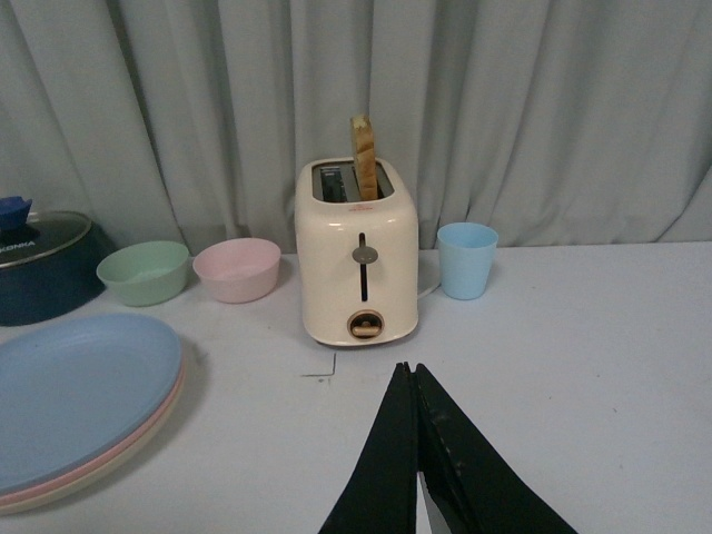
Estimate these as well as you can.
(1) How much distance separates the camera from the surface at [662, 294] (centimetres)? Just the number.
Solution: 59.0
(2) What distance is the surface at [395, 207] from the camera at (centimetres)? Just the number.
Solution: 45.5
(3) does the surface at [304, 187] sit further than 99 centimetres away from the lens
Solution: no
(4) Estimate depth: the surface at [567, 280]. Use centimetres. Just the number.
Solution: 62.7
